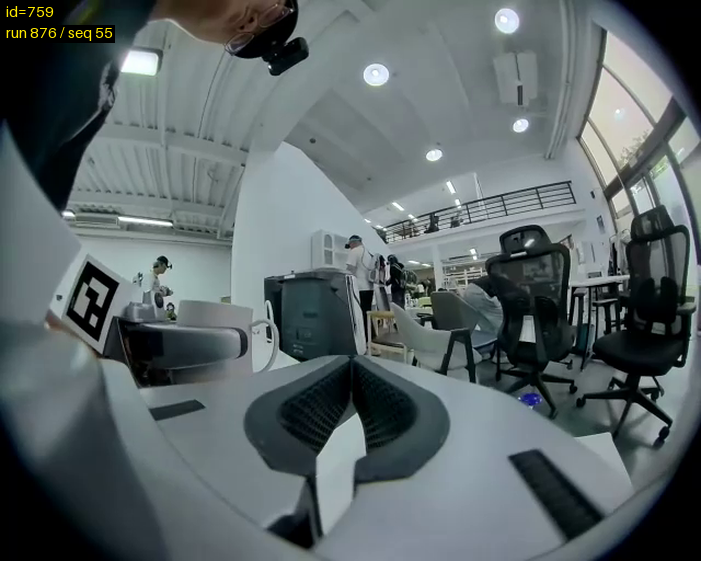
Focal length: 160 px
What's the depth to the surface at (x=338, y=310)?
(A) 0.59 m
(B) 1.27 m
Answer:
B
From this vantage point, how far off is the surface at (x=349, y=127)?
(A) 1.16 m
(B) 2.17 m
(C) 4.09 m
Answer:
C
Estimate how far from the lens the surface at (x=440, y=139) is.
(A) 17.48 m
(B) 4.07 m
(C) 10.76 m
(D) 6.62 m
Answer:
B
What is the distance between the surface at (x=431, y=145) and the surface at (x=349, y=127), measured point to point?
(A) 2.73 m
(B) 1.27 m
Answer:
A
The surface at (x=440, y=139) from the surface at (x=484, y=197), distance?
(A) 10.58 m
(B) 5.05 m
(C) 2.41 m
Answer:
C
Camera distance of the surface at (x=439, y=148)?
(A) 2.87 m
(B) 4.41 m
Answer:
B
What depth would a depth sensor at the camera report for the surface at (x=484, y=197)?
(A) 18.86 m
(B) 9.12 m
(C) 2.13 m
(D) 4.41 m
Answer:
D
